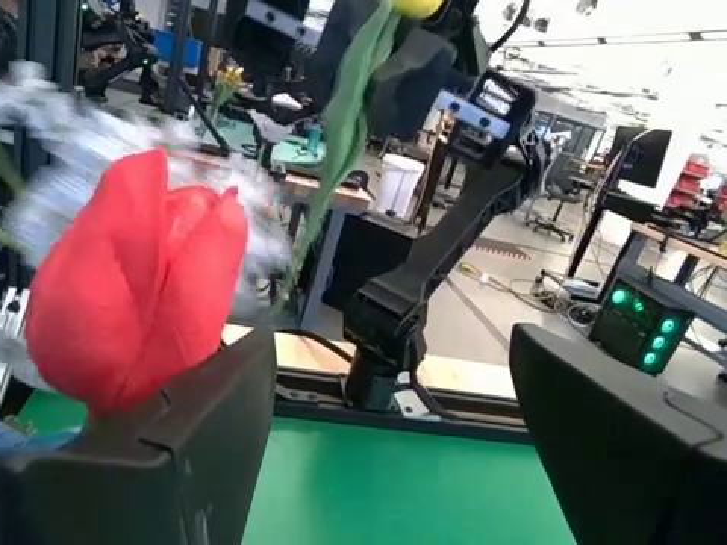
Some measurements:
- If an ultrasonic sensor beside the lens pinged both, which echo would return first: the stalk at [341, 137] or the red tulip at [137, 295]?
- the red tulip
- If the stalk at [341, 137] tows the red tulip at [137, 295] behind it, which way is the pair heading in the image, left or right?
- right
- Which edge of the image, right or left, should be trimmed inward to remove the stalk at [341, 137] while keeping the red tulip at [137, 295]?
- right
